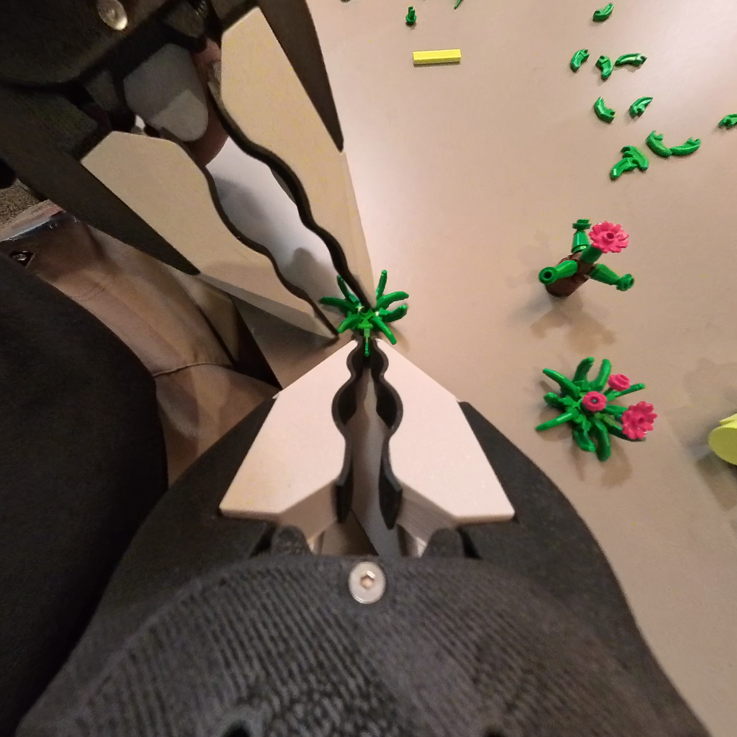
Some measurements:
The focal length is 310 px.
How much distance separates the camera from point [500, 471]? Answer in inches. 2.9 inches
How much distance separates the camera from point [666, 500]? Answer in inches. 5.2 inches
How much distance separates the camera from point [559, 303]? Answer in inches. 6.3 inches
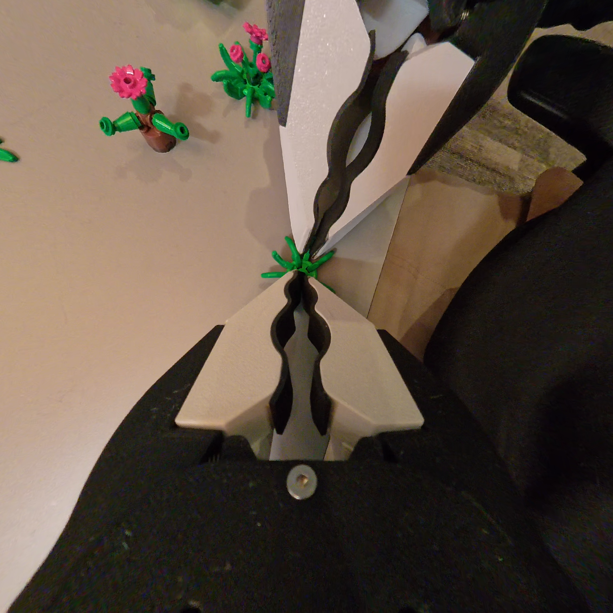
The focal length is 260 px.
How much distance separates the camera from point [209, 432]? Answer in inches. 2.5 inches
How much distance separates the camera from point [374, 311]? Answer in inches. 8.0 inches
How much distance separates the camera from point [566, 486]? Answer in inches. 4.6 inches
